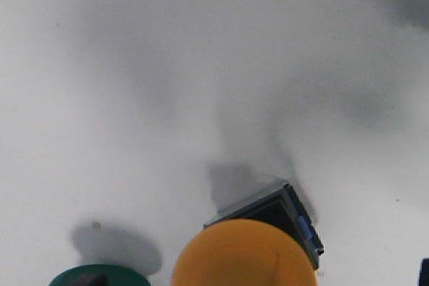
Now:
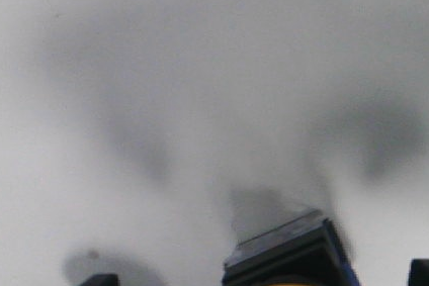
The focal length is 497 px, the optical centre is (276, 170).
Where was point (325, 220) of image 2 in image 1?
[286, 185]
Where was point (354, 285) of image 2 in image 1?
[308, 234]
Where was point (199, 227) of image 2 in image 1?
[185, 199]
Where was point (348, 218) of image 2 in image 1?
[311, 186]
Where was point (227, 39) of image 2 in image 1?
[203, 37]
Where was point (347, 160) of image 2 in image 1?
[308, 136]
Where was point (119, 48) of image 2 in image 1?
[113, 48]
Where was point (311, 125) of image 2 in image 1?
[276, 108]
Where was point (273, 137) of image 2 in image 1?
[245, 119]
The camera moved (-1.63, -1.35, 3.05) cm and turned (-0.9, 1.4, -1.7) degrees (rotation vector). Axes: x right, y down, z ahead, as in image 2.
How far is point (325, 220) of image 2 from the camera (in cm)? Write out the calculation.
Same point in image 1: (286, 185)
Lens distortion: small
Corrected for the turn = (286, 185) rotated by (0.9, -1.4, 1.7) degrees = (274, 177)
Parallax in x = 274 - 325 = -51 px
Pixels from centre = 274 - 276 = -2 px
Depth = (focal length * move right - pixels from centre * move ahead) / parallax = (497 * (-1.63) - (-2) * 3.05) / (-51) = (-810.11 - (-6.1)) / (-51) = -804.01 / (-51) = 15.8 cm
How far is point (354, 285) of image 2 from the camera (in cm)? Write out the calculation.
Same point in image 1: (308, 234)
Lens distortion: small
Corrected for the turn = (308, 234) rotated by (0.9, -1.4, 1.7) degrees = (294, 227)
Parallax in x = 294 - 354 = -60 px
Pixels from centre = 294 - 276 = 18 px
Depth = (focal length * move right - pixels from centre * move ahead) / parallax = (497 * (-1.63) - 18 * 3.05) / (-60) = (-810.11 - 54.9) / (-60) = -865.01 / (-60) = 14.4 cm
